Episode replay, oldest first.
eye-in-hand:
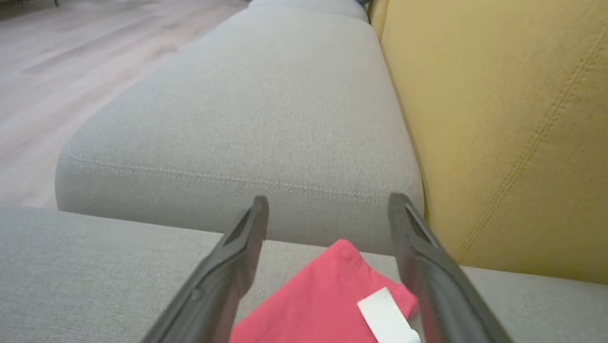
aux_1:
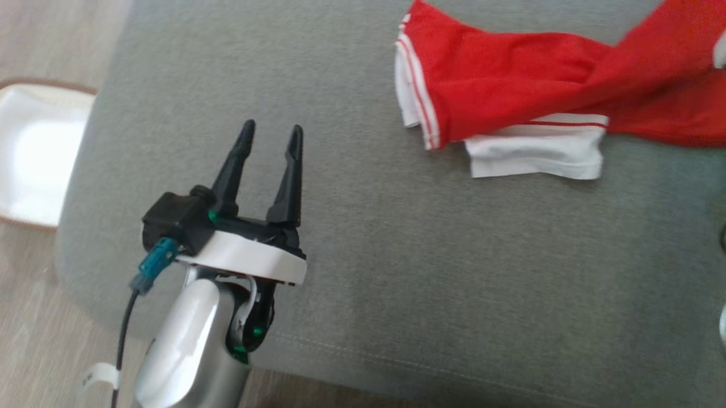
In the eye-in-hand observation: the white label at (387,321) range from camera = 21 centimetres
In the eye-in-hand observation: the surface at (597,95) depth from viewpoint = 24 centimetres
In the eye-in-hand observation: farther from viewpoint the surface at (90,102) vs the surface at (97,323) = the surface at (90,102)
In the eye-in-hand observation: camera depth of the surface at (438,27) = 55 centimetres
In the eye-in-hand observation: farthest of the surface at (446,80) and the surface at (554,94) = the surface at (446,80)
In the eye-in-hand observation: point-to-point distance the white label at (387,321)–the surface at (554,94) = 25 centimetres
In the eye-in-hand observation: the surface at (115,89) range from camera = 133 centimetres
